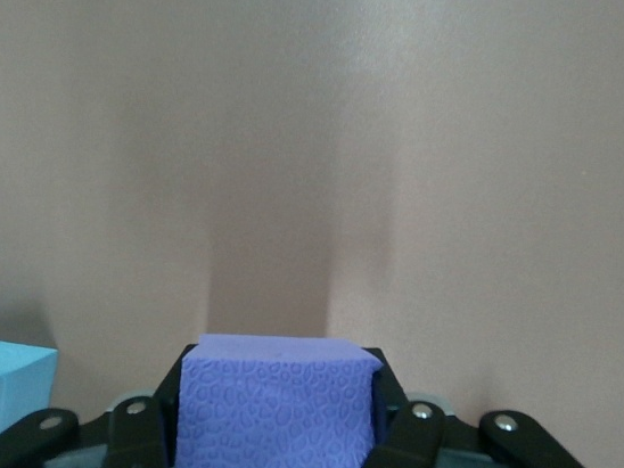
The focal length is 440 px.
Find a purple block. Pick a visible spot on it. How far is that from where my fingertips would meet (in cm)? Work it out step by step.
Where the fingertips would meet: pixel (284, 383), depth ≈ 16.4 cm
Purple block: pixel (277, 408), depth ≈ 12.6 cm
Forward = object depth - fingertip depth = 12.6 - 16.4 = -3.8 cm
Right of the fingertips ≈ 0.0 cm
Down from the fingertips ≈ -0.8 cm
Straight-line distance = √(forward² + right² + down²) = √((-3.8)² + 0.0² + (-0.8)²) = 3.9 cm
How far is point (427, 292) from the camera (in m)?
0.232
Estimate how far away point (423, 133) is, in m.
0.236
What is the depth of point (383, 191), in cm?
23.4
